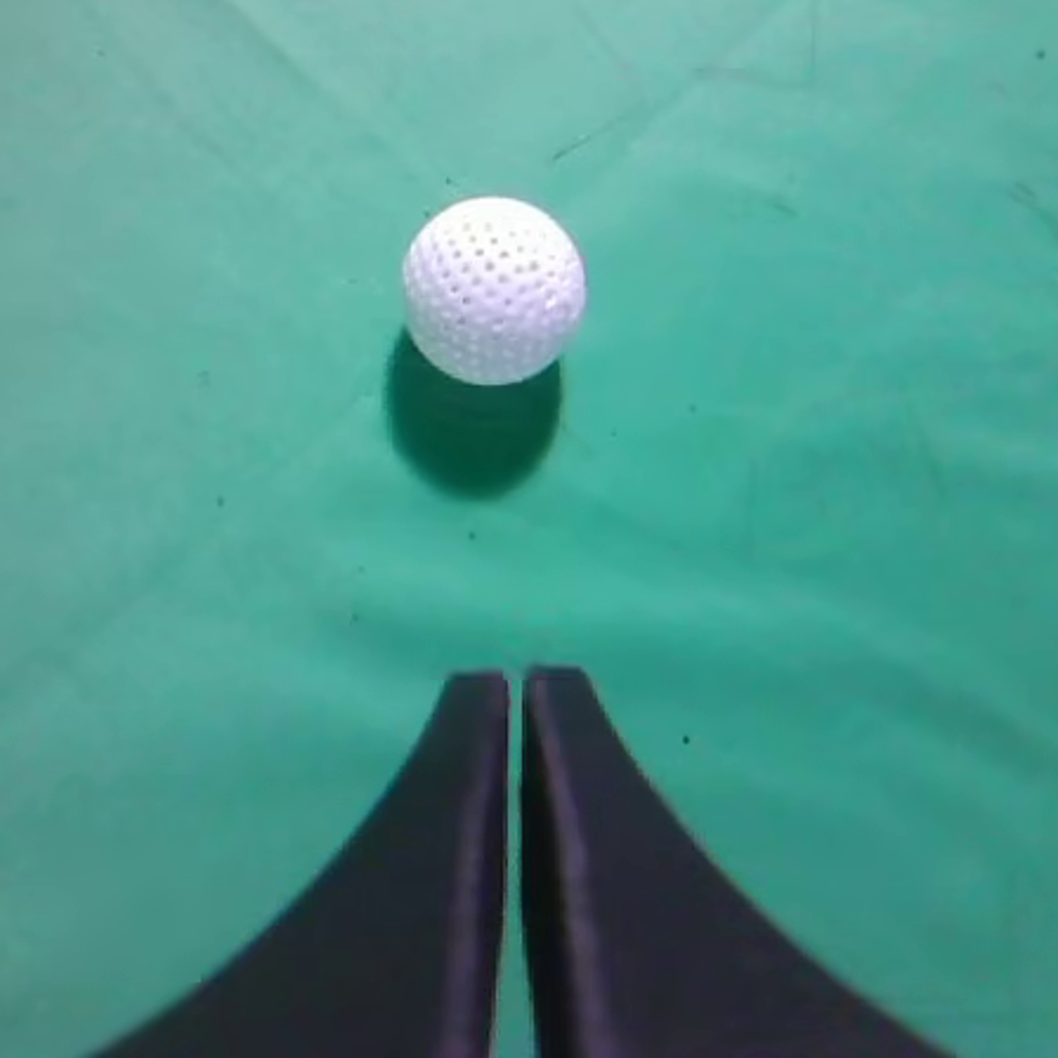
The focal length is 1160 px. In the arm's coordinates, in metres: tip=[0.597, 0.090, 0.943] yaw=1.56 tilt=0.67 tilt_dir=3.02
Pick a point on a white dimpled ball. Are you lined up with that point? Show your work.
White dimpled ball: at (494, 277)
Spot straight below the gripper: (459, 778)
Gap right in the image ≈ 0.003 m
Gap up in the image ≈ 0.095 m
Image right, in the arm's axes = (cos(yaw), sin(yaw)) = (cos(1.56), sin(1.56)) = (0.011, 1.000)
Image up, in the arm's axes = (-sin(yaw), cos(yaw)) = (-1.000, 0.011)
Move = gap right × image right + gap up × image up = 0.003 × (0.011, 1.000) + 0.095 × (-1.000, 0.011) = (-0.095, 0.004) m
Target = tip + move = (0.597, 0.090) + (-0.095, 0.004) = (0.502, 0.094) m
Length of the move = √((-0.095)² + 0.004²) = 0.095 m
Lined up (within 0.02 m)? 0.095 ≥ 0.02, so no
